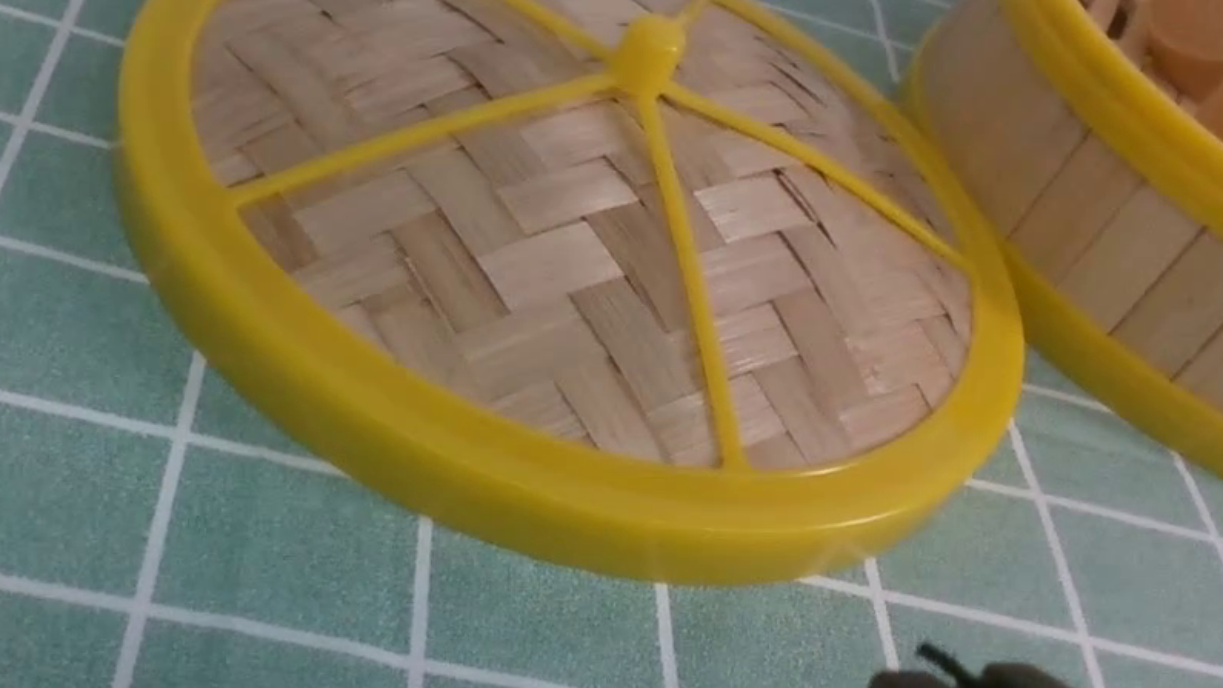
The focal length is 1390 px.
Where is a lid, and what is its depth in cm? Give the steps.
Position in the image: (608, 248)
Edges: (129, 44), (994, 442)
Size in pixels = sqrt((994 - 129)^2 + (442 - 44)^2) = 952 px
Real size: about 20.1 cm
Depth = focal length * real size / size in pixels = 1390 * 20.1 / 952 = 29.3 cm
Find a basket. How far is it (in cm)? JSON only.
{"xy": [1202, 294], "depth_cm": 32.2}
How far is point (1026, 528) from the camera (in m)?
0.305
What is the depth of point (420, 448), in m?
0.245
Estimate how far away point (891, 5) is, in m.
0.468
